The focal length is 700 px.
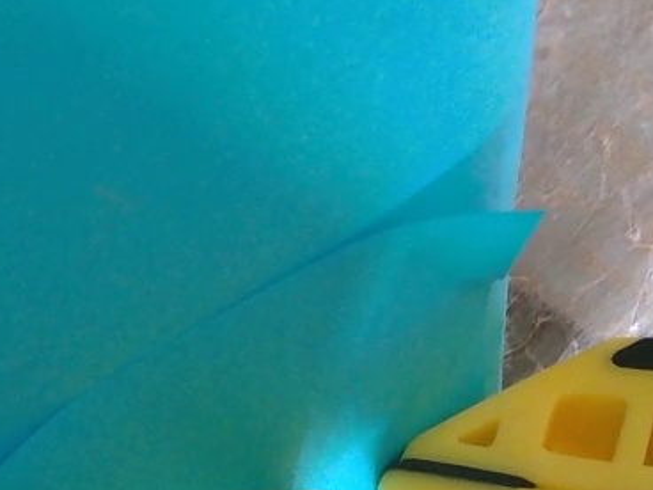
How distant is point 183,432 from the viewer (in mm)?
72

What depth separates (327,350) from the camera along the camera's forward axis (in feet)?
0.268

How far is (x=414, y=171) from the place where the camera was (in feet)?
0.250

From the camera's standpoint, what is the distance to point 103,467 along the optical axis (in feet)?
0.220

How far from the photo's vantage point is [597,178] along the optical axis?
10.8 centimetres

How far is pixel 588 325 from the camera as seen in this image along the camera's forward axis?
135 millimetres

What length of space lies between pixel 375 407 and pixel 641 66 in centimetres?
6.0

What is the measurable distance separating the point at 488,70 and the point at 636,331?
99 mm

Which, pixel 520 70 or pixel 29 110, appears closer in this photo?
pixel 29 110

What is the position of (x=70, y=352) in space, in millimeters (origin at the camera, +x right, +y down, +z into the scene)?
(-22, 9, 59)

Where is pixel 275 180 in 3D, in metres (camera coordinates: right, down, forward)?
(-0.005, -0.006, 0.064)

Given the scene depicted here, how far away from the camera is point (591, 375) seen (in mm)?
102

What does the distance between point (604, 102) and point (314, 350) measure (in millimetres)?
54

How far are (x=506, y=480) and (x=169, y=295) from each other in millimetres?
57

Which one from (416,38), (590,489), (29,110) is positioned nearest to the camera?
(29,110)

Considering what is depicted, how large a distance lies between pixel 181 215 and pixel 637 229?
0.316ft

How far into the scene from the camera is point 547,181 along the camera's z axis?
0.326 feet

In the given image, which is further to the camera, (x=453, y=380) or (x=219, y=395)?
(x=453, y=380)

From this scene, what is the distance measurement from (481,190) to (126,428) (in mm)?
49

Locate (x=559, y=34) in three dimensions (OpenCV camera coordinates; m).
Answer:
(0.027, -0.025, 0.085)

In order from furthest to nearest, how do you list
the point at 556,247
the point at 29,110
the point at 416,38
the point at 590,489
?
the point at 556,247
the point at 590,489
the point at 416,38
the point at 29,110

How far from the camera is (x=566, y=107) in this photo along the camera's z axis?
94 mm
